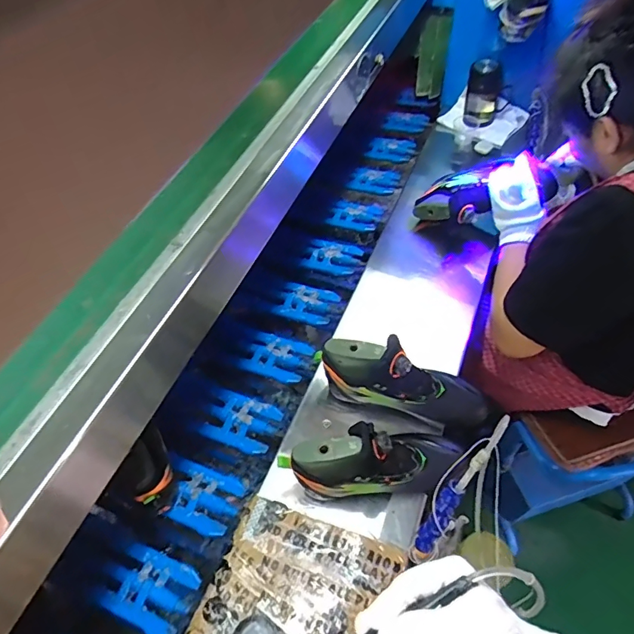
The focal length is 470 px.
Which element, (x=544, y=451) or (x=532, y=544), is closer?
(x=544, y=451)

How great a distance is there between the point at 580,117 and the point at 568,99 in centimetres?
4.6

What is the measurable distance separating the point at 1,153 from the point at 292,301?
0.553 meters

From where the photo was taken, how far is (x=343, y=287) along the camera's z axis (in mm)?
1272

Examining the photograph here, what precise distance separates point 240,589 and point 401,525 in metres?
0.239

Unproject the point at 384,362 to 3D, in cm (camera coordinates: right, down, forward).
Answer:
(9.8, 6.6, 68.2)

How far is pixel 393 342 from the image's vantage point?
71.2 cm

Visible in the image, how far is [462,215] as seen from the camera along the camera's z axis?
3.081 feet

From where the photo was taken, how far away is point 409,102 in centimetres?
141.3

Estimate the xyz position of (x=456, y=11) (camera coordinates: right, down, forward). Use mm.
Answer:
(357, -780, 1193)

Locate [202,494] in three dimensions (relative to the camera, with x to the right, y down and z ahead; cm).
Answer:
(-18.2, 28.3, 74.7)

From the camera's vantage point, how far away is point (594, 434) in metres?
0.999

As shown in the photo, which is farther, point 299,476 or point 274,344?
point 274,344

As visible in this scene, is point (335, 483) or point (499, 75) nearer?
point (335, 483)

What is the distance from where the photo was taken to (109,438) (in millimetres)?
707

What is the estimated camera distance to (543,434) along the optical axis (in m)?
0.991

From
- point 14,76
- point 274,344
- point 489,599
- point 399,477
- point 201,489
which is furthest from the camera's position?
point 274,344

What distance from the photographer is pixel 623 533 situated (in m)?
1.321

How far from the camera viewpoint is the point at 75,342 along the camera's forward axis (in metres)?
0.450

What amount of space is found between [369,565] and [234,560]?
0.617ft

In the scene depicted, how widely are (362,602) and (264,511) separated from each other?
0.179m

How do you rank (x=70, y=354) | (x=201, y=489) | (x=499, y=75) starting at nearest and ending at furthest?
(x=70, y=354) < (x=201, y=489) < (x=499, y=75)

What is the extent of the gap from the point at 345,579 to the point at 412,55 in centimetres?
131.0
